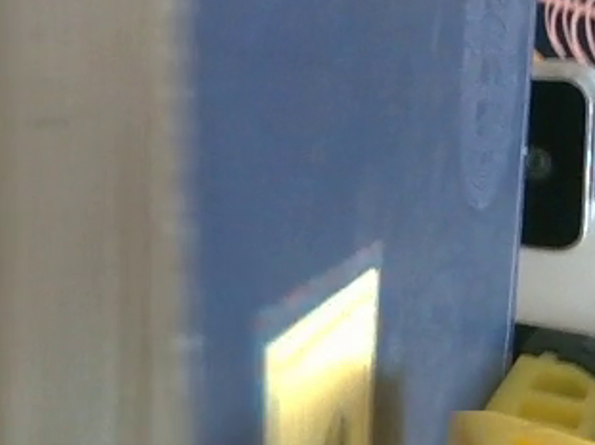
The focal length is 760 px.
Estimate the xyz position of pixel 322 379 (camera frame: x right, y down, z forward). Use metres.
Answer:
(0.002, 0.015, 0.074)

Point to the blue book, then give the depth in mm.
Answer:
(349, 90), 74 mm

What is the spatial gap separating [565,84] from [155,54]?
0.142 meters

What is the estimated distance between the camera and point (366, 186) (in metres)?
0.079

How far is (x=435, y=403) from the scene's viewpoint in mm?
110

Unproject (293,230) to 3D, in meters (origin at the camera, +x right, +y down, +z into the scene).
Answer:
(0.000, 0.001, 0.066)

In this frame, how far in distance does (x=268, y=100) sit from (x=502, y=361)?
10.3 centimetres

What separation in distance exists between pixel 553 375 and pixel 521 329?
29 millimetres

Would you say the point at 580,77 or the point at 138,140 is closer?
the point at 138,140

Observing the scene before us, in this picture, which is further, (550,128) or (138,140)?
(550,128)

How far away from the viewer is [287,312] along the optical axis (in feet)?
0.216

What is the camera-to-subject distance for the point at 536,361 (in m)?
0.157

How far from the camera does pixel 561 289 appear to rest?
18.3 cm

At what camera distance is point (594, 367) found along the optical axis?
0.154m

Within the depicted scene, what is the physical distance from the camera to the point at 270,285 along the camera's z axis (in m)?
0.063

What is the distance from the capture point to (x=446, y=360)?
4.37 inches

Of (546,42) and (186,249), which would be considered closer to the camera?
(186,249)

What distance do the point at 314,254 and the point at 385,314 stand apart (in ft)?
0.067
